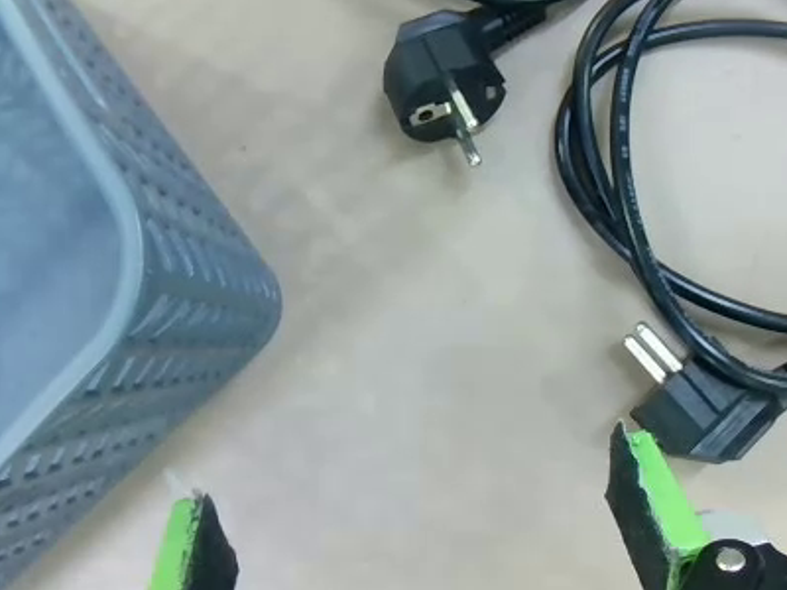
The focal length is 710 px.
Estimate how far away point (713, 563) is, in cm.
9.5
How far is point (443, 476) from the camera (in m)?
0.240
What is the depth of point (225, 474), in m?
0.247
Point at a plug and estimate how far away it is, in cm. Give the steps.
Position in the image: (443, 77)
Opposite edges: (395, 38), (503, 85)
Span in pixels = sqrt((503 - 395)**2 + (85 - 38)**2) = 118 px
Physical span ~ 3.9 cm
Distance = focal length * physical span / span in pixels = 710 * 3.9 / 118 = 23.5 cm
